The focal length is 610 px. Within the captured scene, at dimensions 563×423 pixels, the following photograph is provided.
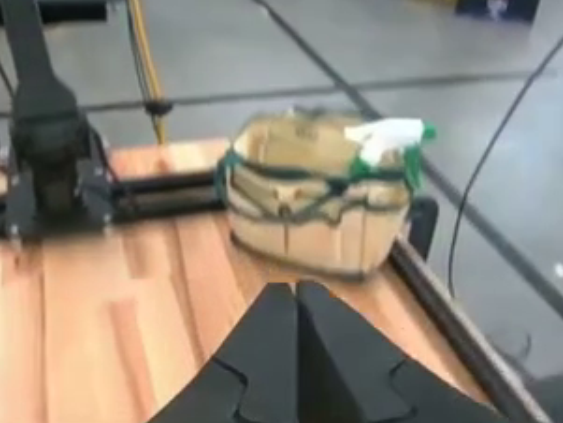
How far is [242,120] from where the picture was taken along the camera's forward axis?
284.8cm

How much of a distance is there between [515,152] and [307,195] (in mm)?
2424

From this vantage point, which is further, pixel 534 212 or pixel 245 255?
pixel 534 212

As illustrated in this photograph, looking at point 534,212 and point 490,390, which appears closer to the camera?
point 490,390

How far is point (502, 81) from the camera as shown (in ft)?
11.304

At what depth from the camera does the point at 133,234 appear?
2.375 ft

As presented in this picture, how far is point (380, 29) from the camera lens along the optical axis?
4016 mm

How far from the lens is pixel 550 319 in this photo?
193.3cm

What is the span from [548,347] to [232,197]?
150.3 cm

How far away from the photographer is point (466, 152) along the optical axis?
2752mm

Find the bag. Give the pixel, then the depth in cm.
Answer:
(318, 197), 61.5 cm

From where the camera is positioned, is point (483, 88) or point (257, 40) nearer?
point (483, 88)

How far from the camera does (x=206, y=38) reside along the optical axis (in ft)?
12.102

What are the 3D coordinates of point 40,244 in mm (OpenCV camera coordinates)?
(-287, 39, 696)

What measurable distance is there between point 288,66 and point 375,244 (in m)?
2.884

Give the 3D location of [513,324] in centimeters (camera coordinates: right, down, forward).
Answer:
(69.8, 34.3, 189.5)

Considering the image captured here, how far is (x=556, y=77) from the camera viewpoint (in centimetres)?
353.9

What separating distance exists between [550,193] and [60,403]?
238.8 centimetres
